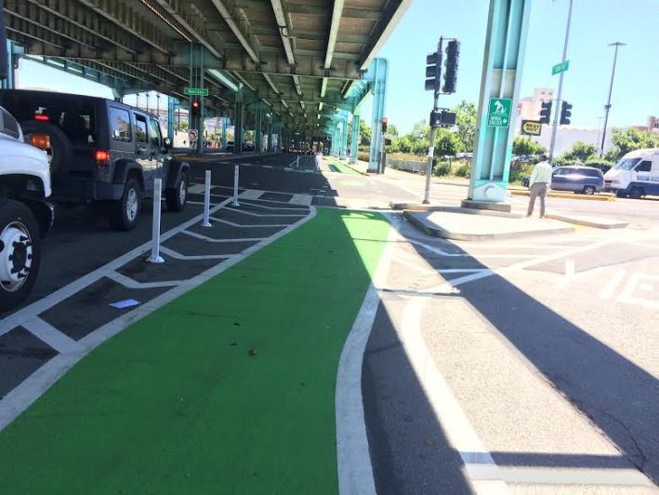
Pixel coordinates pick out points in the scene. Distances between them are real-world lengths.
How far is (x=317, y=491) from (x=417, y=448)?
75cm

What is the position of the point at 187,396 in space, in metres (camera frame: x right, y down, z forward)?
(-0.96, 1.00, 3.65)

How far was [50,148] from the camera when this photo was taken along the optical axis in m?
7.69

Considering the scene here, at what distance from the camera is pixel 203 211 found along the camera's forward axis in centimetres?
1273

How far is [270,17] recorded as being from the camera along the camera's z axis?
25.9 meters

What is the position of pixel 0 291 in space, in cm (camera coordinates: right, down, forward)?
(-289, 39, 477)

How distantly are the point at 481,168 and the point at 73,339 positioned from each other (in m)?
13.7

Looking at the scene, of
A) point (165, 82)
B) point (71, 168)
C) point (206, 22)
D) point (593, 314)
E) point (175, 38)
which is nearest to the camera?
point (593, 314)

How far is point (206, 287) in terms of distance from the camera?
6.37 m

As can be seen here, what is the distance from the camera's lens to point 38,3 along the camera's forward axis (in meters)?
25.5

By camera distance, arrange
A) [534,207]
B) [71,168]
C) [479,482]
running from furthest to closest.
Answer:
[534,207] > [71,168] > [479,482]

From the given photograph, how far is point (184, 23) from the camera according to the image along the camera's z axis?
26125mm

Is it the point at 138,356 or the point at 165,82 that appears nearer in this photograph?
the point at 138,356

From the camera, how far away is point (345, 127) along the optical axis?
77.8 metres

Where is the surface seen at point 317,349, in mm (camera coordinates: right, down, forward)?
(-105, 881, 4699)

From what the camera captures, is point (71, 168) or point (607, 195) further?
point (607, 195)

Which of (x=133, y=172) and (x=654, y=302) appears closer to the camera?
(x=654, y=302)

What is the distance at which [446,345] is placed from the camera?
16.5 ft

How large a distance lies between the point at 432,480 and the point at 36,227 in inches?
171

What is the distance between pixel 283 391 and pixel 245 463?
940 millimetres

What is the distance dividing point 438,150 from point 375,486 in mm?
67056

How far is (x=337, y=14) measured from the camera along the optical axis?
2161 cm

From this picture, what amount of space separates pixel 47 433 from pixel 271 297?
3282mm
